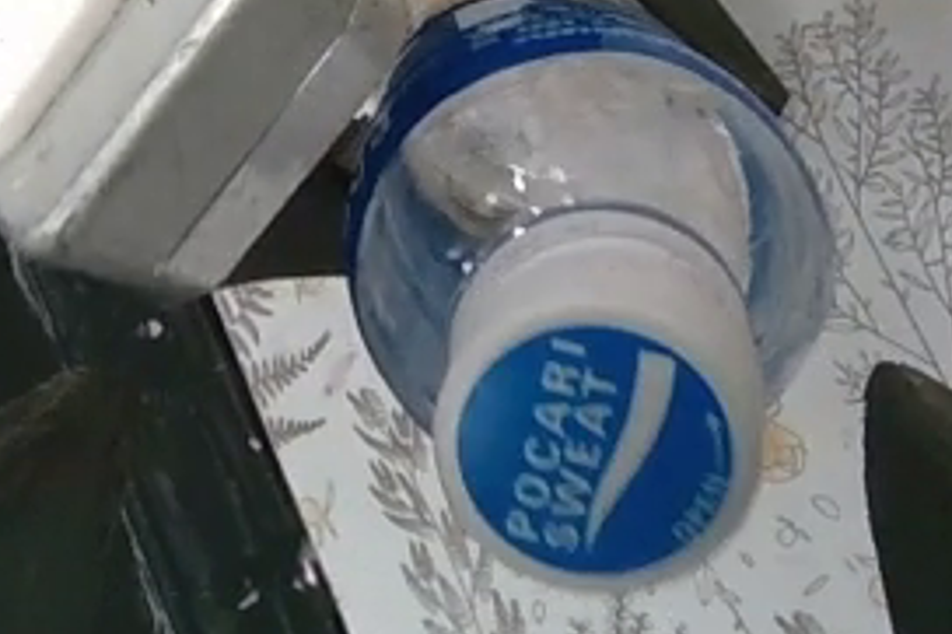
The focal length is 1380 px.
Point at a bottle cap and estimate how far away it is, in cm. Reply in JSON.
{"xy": [600, 401], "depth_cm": 11.9}
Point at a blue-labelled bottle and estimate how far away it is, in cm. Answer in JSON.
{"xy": [593, 257], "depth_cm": 12.5}
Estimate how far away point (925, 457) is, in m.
0.13
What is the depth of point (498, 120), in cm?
15.9
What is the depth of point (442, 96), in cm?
16.2
